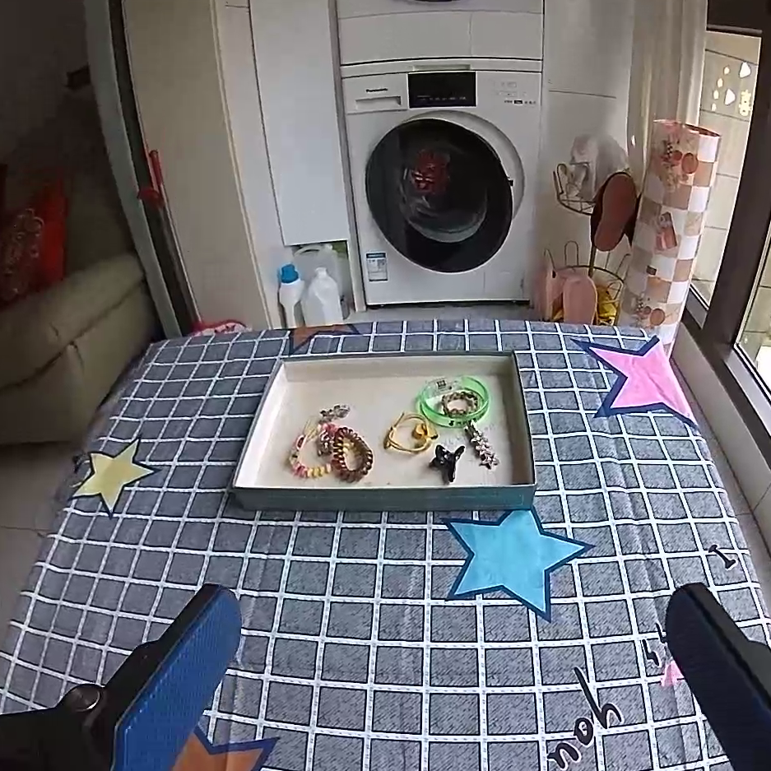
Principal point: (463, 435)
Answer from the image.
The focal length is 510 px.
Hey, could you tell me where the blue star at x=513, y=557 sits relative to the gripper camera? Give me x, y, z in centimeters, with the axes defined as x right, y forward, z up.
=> 5.5, 43.8, -9.9
